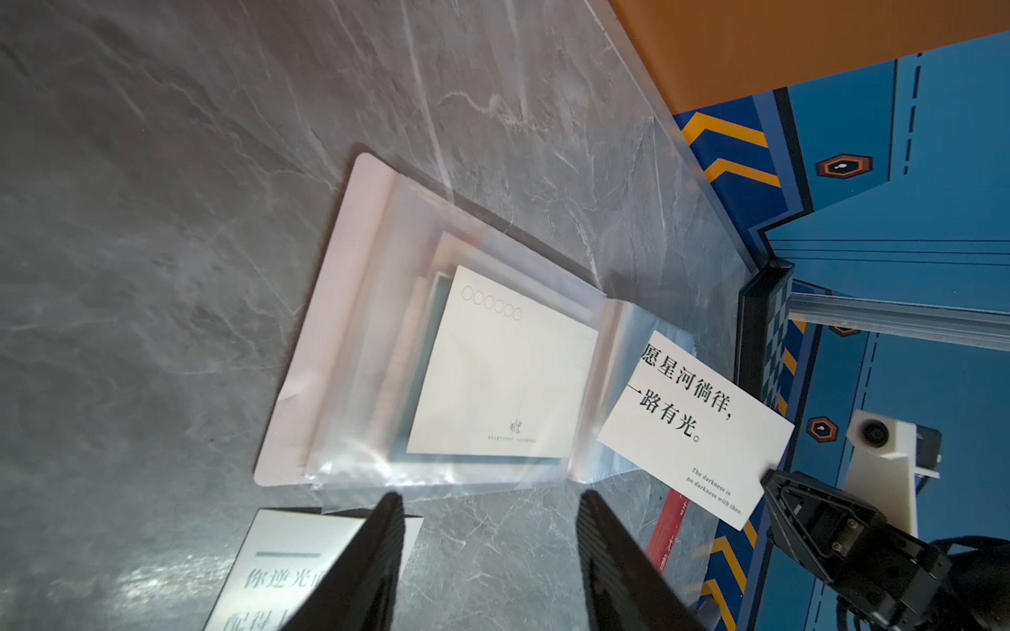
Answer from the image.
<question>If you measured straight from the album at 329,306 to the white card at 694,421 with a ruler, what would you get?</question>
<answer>0.278 m</answer>
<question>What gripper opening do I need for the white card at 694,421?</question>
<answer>0.093 m</answer>
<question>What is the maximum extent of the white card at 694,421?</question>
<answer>0.133 m</answer>
